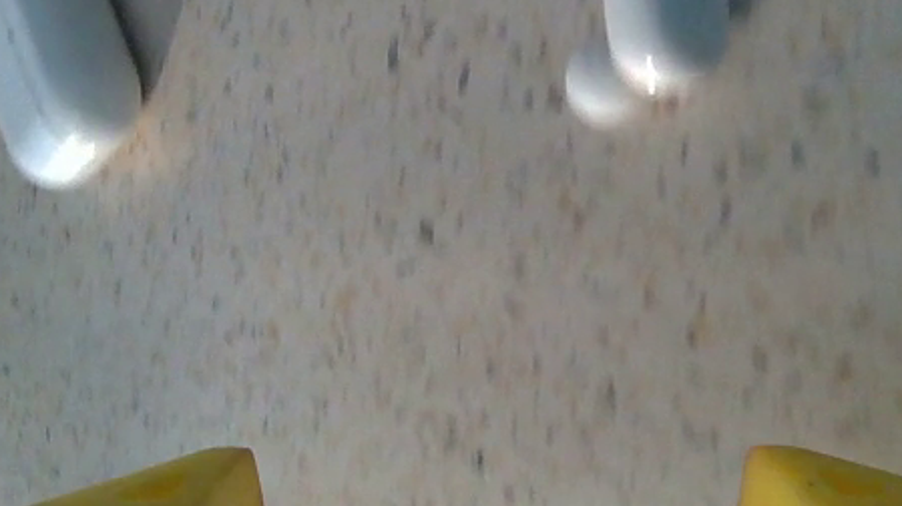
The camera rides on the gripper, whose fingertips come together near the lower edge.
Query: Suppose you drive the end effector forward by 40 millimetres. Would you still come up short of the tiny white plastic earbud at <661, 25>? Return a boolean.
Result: false
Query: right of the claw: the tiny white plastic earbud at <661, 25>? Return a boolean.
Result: true
